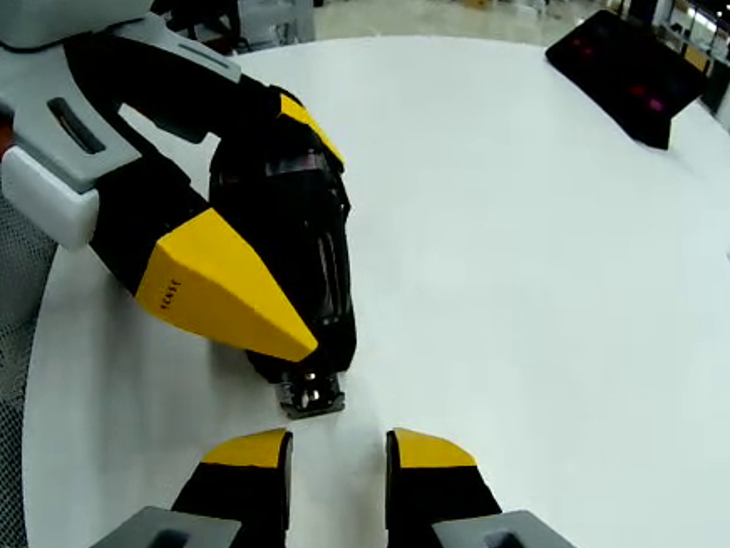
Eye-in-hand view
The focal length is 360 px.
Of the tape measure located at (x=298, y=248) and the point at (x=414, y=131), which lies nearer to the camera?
The tape measure located at (x=298, y=248), it seems.

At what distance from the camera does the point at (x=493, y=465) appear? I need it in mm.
Roughly 131 mm.

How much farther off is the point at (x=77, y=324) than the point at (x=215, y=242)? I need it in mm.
The point at (x=77, y=324) sits 76 mm further back.

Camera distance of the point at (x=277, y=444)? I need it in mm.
I'd say 92 mm.

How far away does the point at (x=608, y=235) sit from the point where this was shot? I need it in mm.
203 mm from the camera.

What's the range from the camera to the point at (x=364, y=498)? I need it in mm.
The depth is 125 mm.

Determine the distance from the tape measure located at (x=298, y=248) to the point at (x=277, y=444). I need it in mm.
Straight line: 65 mm.

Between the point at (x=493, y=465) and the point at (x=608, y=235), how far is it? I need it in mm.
The distance is about 171 mm.

